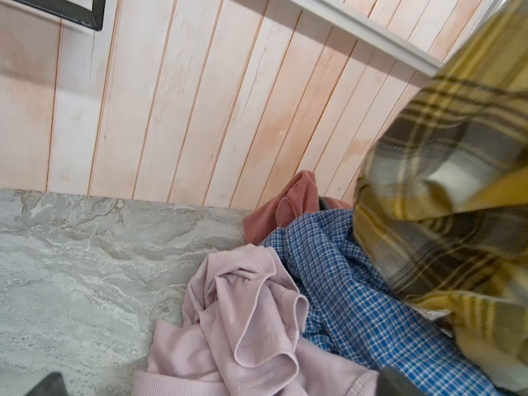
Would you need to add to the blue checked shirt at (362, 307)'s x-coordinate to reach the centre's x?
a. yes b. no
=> b
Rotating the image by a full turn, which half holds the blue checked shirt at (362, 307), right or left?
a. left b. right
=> b
